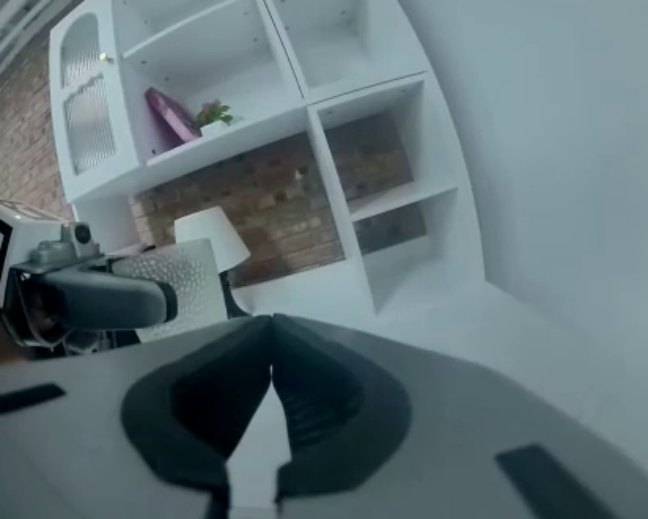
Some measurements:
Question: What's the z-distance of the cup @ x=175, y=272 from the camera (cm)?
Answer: 13.7

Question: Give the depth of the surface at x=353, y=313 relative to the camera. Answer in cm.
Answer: 61.9

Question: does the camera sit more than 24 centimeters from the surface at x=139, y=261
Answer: No.

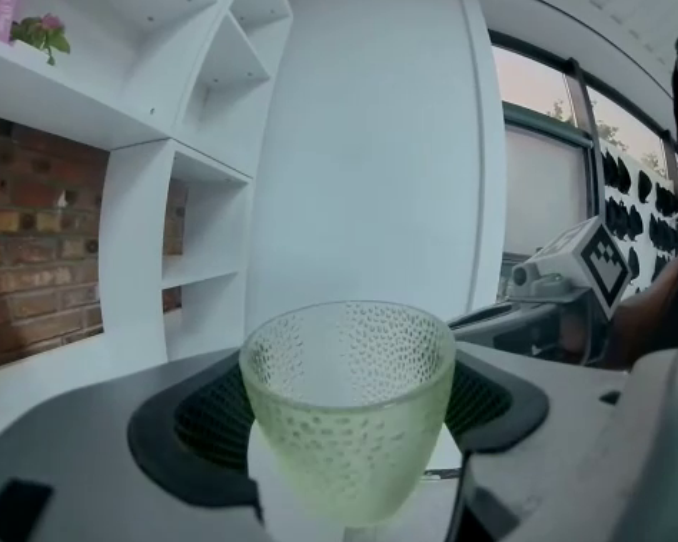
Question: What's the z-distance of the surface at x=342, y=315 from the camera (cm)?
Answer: 9.8

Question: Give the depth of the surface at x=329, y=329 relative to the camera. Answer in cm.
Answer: 9.8

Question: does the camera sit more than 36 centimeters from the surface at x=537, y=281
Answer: No.

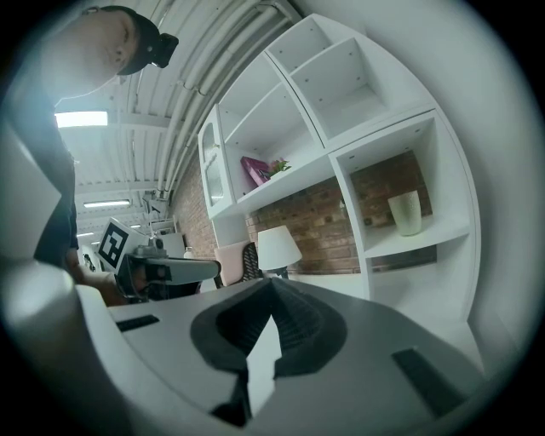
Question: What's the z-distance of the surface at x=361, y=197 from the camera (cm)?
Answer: 49.1

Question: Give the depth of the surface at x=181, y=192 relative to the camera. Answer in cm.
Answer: 223.5

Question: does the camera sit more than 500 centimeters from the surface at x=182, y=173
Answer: No.

